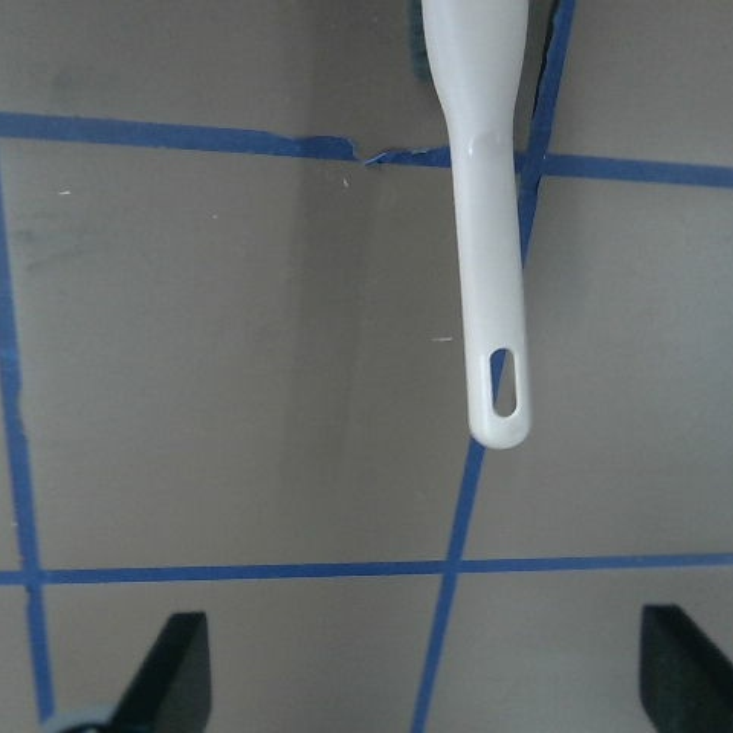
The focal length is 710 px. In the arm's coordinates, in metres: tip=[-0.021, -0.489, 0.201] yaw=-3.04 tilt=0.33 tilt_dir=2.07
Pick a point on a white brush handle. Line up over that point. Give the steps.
White brush handle: pixel (475, 37)
Where the gripper would land: (337, 325)
Offset right in the image ≈ 0.048 m
Offset up in the image ≈ 0.127 m
Image right, in the arm's axes = (cos(yaw), sin(yaw)) = (cos(-3.04), sin(-3.04)) = (-0.995, -0.101)
Image up, in the arm's axes = (-sin(yaw), cos(yaw)) = (0.101, -0.995)
Move = offset right × image right + offset up × image up = 0.048 × (-0.995, -0.101) + 0.127 × (0.101, -0.995) = (-0.035, -0.131) m
Goal = tip + move = (-0.021, -0.489) + (-0.035, -0.131) = (-0.056, -0.620) m
Length of the move = √((-0.035)² + (-0.131)²) = 0.136 m
Already lined up (within 0.02 m)? 0.136 ≥ 0.02, so no
